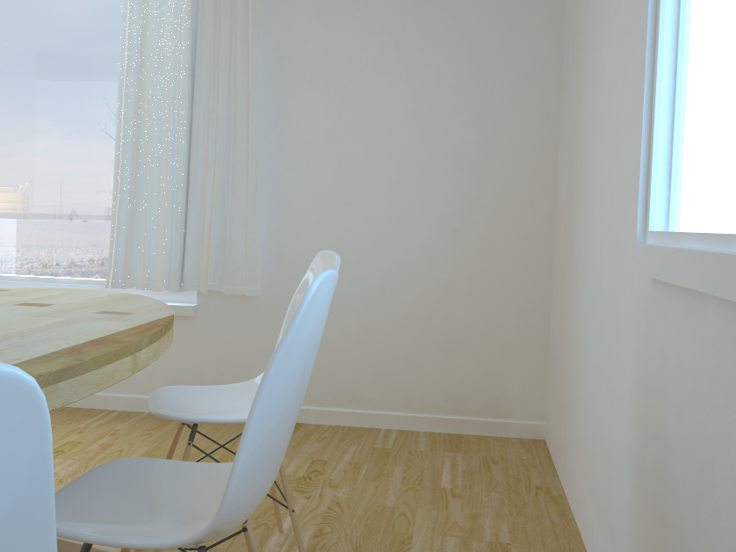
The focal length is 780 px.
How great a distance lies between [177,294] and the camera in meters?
3.90

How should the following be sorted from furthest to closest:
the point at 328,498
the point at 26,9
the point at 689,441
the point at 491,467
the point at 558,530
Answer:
the point at 26,9 > the point at 491,467 > the point at 328,498 > the point at 558,530 > the point at 689,441

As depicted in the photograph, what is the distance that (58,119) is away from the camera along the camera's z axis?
395cm

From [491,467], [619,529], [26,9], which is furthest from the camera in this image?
[26,9]

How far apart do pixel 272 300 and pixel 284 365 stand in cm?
254

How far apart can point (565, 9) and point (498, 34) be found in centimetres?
32

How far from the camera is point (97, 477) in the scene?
1.54m

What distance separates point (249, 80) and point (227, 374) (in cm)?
142

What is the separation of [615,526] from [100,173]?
300 centimetres

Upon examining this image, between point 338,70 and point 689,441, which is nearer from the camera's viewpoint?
point 689,441

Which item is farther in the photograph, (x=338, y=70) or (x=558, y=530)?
(x=338, y=70)

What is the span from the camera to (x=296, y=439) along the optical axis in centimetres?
350

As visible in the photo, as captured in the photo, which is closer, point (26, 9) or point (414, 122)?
point (414, 122)

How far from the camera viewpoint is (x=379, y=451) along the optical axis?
11.1 feet

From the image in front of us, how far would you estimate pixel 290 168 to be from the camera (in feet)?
12.2

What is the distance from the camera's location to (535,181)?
3.59m

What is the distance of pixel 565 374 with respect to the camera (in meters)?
3.05

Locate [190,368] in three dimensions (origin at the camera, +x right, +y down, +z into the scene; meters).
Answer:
(-0.88, 0.46, 3.85)

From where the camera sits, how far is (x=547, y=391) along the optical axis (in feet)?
11.9

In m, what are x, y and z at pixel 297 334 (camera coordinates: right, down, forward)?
(-0.11, 0.09, 1.26)

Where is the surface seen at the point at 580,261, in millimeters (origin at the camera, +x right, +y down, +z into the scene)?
(759, -52, 2779)

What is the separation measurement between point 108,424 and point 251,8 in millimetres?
2054

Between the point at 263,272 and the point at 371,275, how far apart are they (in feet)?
1.75
